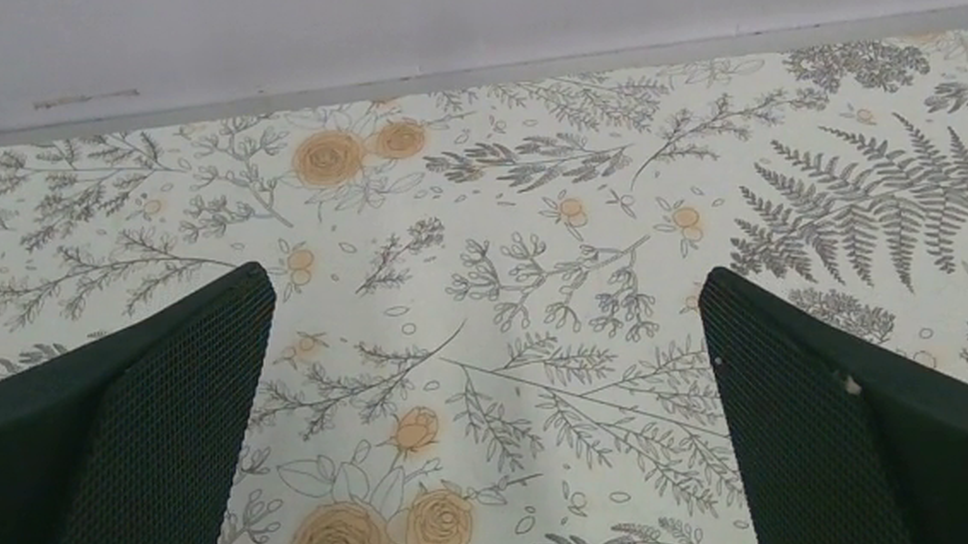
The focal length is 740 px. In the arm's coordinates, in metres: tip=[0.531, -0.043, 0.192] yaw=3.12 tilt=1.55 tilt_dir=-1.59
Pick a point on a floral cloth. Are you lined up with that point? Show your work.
Floral cloth: pixel (951, 182)
Where the gripper would land if lowered vertically: (515, 520)
Gap right in the picture ≈ 0.226 m
Gap up in the picture ≈ 0.158 m
Picture right, in the arm's axes = (cos(yaw), sin(yaw)) = (cos(3.12), sin(3.12)) = (-1.000, 0.022)
Picture up, in the arm's axes = (-sin(yaw), cos(yaw)) = (-0.022, -1.000)
Move = gap right × picture right + gap up × picture up = 0.226 × (-1.000, 0.022) + 0.158 × (-0.022, -1.000) = (-0.229, -0.153) m
Goal = tip + move = (0.531, -0.043) + (-0.229, -0.153) = (0.302, -0.196) m
Distance to move = √((-0.229)² + (-0.153)²) = 0.275 m
Lined up (within 0.02 m)? 0.275 ≥ 0.02, so no
